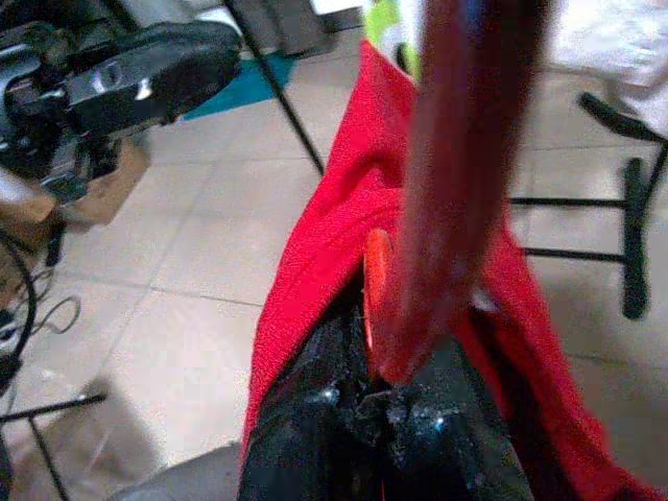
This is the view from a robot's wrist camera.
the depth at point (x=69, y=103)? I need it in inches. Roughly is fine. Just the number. 6
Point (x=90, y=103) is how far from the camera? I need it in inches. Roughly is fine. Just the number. 6
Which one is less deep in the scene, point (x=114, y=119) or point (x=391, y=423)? point (x=391, y=423)
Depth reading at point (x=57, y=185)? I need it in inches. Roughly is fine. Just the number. 7
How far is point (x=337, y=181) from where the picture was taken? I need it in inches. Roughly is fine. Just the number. 5
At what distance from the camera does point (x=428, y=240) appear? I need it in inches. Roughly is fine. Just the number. 3
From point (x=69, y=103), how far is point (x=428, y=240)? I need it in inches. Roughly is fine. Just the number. 6
